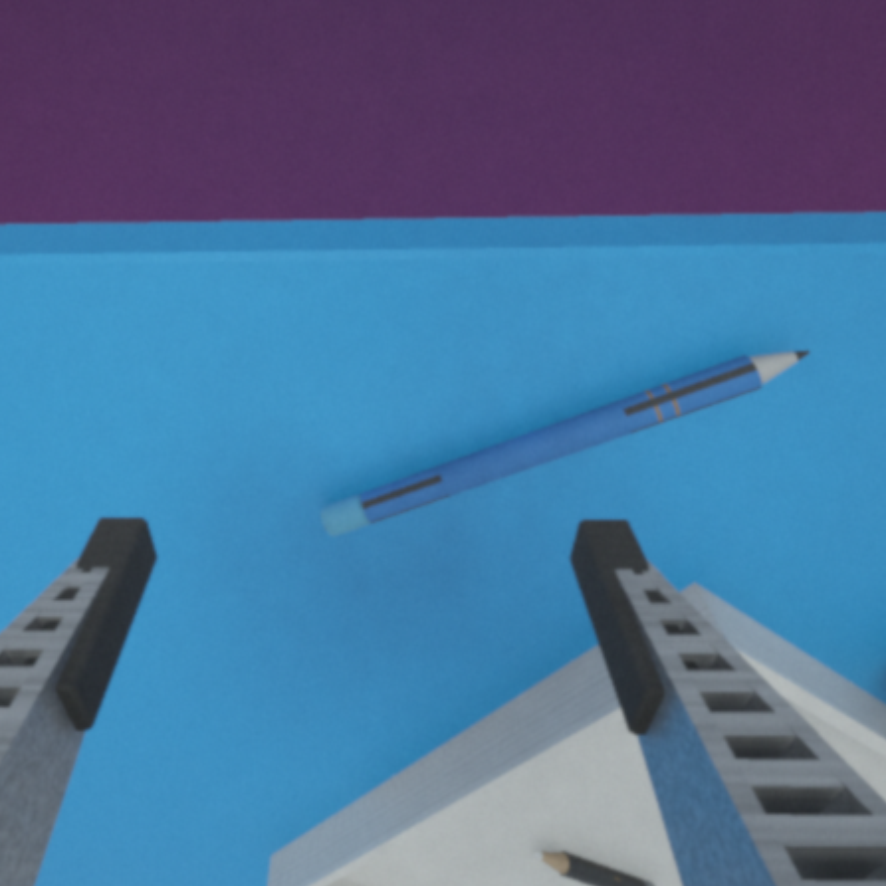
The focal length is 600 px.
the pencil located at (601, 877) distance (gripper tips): 355 mm.
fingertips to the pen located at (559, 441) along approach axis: 64 mm.
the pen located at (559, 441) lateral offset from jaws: Right by 56 mm.
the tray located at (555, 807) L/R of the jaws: Right.
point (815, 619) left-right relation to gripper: Right.
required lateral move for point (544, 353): Right.
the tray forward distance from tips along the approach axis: 66 mm.
